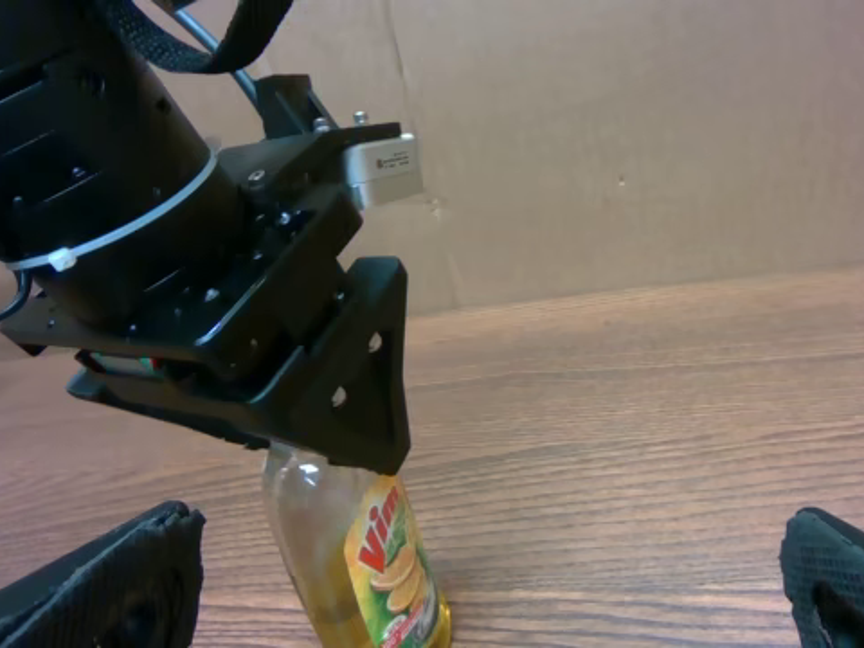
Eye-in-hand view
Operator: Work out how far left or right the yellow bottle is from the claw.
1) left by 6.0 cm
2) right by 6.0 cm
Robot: 1) left by 6.0 cm
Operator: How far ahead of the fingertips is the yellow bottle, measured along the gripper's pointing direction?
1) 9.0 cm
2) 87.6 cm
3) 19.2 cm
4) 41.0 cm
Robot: 1) 9.0 cm
